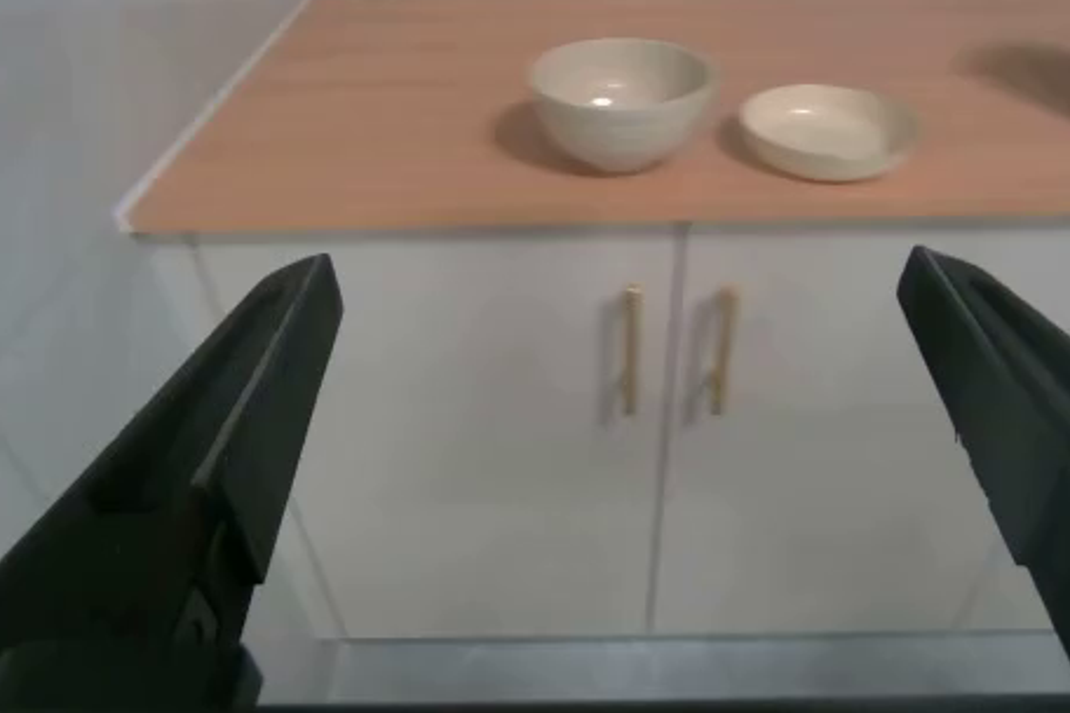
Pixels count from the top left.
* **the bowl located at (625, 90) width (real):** 11.9 cm.
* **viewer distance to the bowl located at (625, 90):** 62.6 cm.
